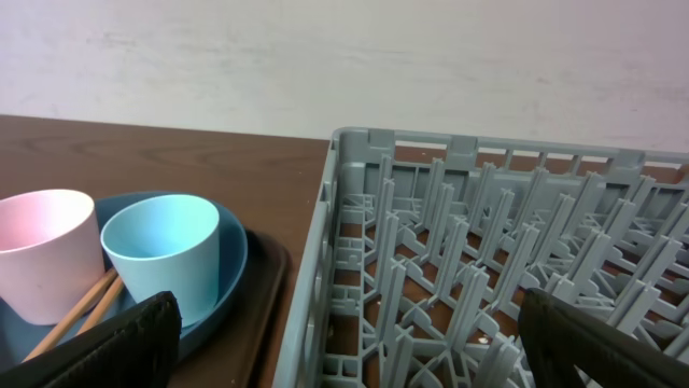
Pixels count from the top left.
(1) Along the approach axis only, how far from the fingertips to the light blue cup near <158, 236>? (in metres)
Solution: 0.166 m
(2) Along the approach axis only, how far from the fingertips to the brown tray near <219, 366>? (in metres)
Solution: 0.100 m
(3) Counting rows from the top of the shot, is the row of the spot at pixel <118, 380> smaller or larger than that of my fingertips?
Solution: Larger
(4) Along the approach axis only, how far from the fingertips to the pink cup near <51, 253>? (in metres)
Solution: 0.117 m
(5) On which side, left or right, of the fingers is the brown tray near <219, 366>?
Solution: Left
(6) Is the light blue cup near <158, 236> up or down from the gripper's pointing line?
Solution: Down
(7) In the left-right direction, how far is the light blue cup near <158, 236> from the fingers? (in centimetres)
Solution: Left 14.7 cm
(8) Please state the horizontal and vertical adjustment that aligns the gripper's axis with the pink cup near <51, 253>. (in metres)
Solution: Left 0.191 m and down 0.060 m
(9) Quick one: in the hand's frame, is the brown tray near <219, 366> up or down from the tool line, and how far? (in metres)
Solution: Down 0.143 m
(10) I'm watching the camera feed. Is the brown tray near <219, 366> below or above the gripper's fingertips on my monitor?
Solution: Below
